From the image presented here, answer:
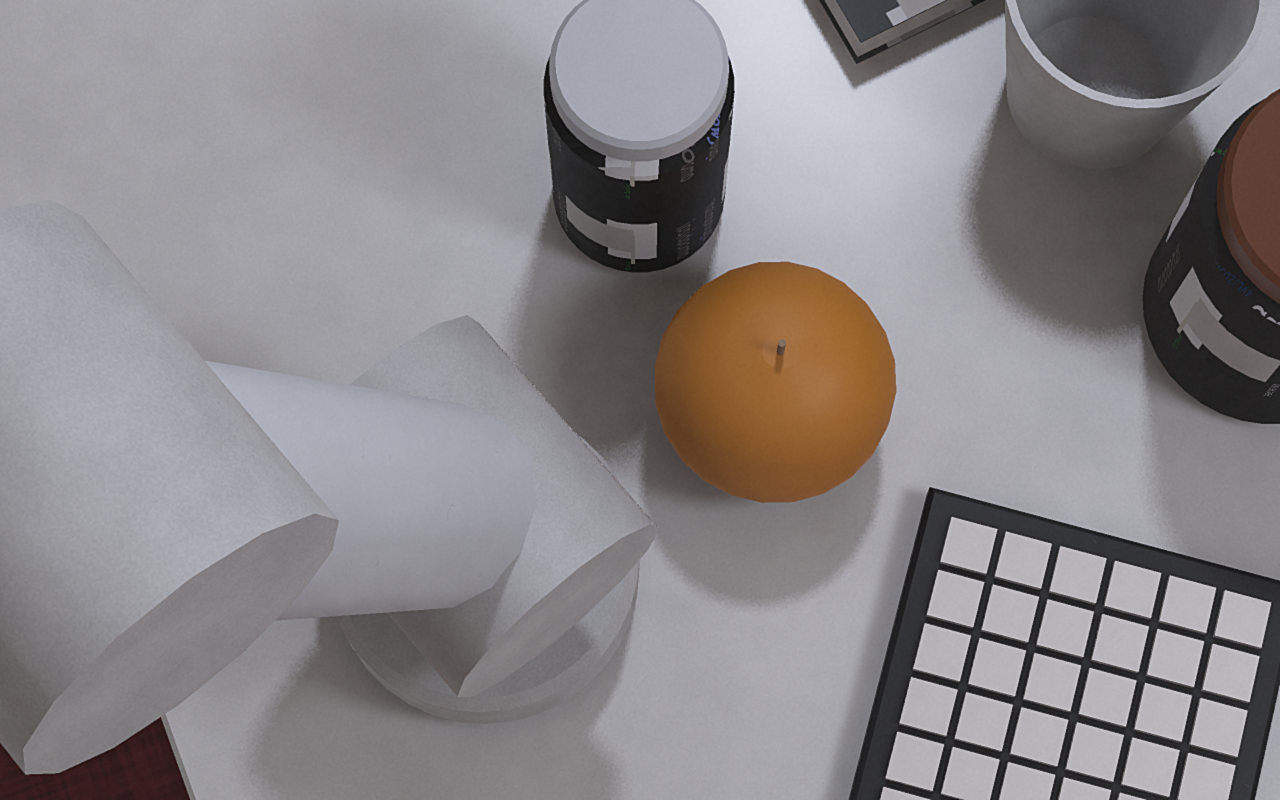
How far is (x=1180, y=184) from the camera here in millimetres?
975

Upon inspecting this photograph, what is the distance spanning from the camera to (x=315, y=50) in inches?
38.91

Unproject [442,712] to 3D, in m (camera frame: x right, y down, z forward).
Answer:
(-0.066, 0.104, 0.908)

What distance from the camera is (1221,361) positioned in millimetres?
903

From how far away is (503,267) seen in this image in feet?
3.172

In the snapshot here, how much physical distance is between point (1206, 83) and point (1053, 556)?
0.167 metres

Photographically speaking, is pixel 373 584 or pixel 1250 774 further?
pixel 1250 774

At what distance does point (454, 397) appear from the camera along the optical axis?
0.808 meters

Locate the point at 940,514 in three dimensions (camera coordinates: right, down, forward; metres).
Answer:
(0.103, 0.039, 0.929)

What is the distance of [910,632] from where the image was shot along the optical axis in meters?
0.919

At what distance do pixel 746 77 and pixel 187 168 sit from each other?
8.03 inches

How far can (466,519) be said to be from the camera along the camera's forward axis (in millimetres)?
734

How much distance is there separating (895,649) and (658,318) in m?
0.145

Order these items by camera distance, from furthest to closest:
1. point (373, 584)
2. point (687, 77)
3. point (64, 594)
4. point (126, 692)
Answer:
point (687, 77) > point (373, 584) > point (126, 692) > point (64, 594)

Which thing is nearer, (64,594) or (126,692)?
(64,594)

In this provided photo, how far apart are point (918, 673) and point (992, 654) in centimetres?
2.6

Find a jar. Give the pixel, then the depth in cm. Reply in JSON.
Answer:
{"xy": [639, 129], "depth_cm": 84.6}

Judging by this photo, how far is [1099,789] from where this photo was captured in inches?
35.52
